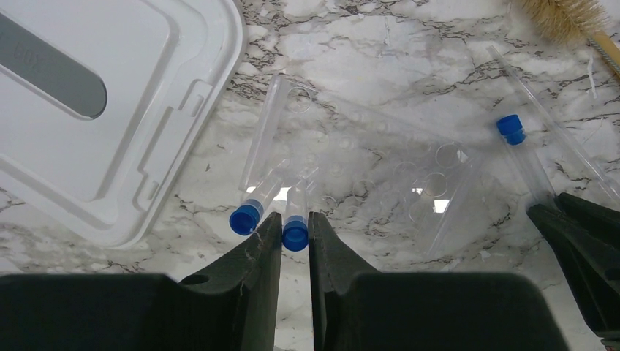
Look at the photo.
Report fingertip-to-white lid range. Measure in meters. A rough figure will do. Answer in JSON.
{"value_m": 0.18}
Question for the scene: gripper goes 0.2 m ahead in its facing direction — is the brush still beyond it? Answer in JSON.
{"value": false}
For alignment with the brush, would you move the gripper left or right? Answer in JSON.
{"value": "right"}
